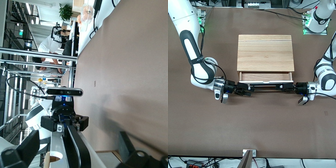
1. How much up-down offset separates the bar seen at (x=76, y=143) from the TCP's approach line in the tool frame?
Down by 0.032 m
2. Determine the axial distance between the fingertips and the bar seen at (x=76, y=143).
0.034 m
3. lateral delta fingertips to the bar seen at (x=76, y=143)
Left by 0.008 m
